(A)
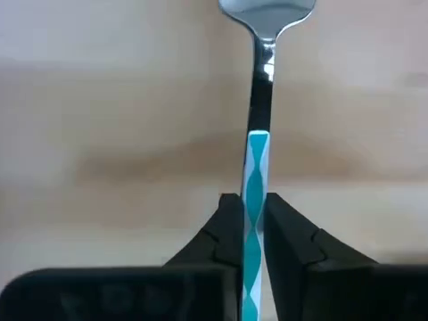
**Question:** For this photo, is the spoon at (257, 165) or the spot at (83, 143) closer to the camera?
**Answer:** The spoon at (257, 165)

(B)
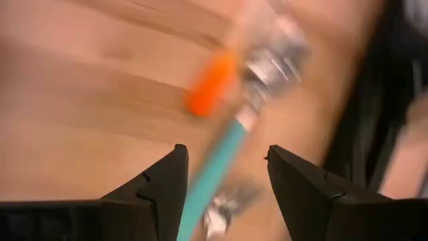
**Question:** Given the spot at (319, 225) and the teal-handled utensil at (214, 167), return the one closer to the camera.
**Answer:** The spot at (319, 225)

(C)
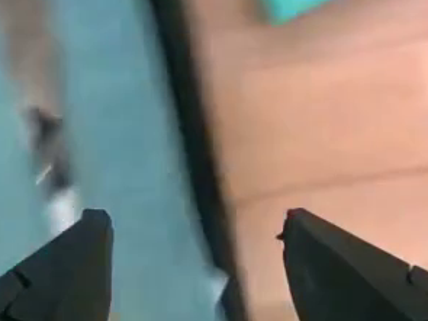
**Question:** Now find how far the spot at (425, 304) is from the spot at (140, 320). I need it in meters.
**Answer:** 0.138 m

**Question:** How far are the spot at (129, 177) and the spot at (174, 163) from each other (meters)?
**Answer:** 0.017 m

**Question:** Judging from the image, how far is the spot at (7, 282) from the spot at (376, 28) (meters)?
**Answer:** 0.178 m

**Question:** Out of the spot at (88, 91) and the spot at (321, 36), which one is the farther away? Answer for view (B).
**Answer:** The spot at (321, 36)

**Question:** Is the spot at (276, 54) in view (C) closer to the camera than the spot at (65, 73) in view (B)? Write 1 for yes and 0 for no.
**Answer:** 0

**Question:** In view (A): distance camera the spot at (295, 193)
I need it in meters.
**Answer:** 0.157 m

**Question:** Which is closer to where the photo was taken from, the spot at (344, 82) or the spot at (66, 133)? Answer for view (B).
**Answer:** The spot at (66, 133)

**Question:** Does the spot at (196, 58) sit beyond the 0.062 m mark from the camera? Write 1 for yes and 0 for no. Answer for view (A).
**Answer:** 1

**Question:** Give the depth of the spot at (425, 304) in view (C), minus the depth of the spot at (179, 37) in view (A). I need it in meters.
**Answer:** -0.048 m

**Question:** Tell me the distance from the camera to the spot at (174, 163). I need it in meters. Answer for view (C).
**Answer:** 0.174 m

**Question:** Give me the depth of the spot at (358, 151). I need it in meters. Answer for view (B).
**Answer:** 0.258 m

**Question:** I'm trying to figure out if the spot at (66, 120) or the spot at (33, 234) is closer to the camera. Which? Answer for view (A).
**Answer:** The spot at (66, 120)

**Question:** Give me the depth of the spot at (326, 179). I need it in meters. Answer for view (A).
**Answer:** 0.156 m

